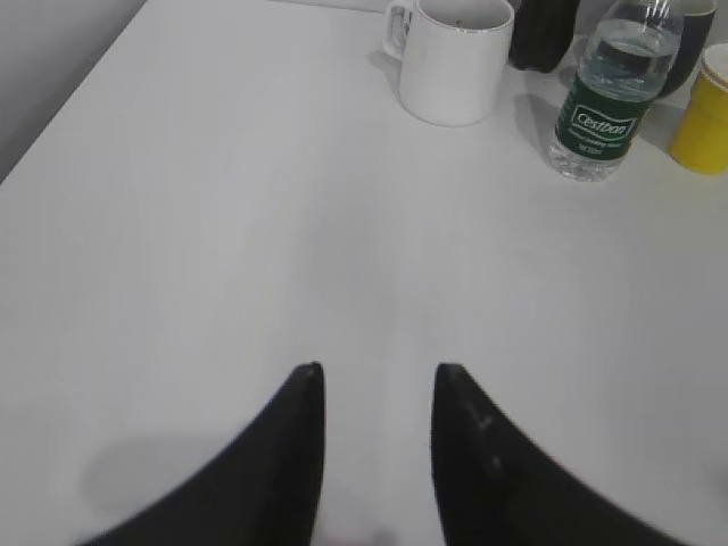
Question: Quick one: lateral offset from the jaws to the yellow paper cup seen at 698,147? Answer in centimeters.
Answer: right by 26.5 cm

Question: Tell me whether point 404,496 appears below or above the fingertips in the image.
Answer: below

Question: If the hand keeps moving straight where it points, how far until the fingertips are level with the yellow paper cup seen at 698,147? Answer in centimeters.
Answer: about 35.7 cm

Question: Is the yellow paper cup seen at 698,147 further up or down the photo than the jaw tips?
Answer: up

